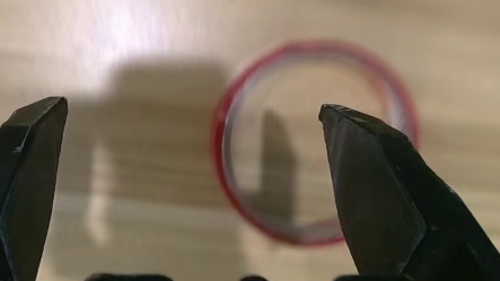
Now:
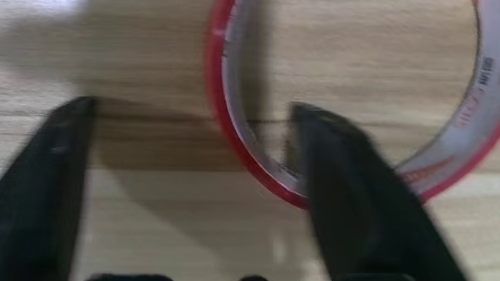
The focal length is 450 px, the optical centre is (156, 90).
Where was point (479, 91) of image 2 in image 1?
hidden
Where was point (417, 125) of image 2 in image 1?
hidden
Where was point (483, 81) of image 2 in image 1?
hidden
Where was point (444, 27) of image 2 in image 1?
hidden
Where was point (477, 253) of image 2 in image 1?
out of view
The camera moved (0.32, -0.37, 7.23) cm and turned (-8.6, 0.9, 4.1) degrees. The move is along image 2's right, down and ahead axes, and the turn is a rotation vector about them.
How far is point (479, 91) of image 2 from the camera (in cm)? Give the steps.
In image 1: hidden, so can't triangulate
Depth ~ 13.9 cm
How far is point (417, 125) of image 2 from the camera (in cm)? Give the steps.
In image 1: hidden, so can't triangulate
Depth ~ 14.2 cm
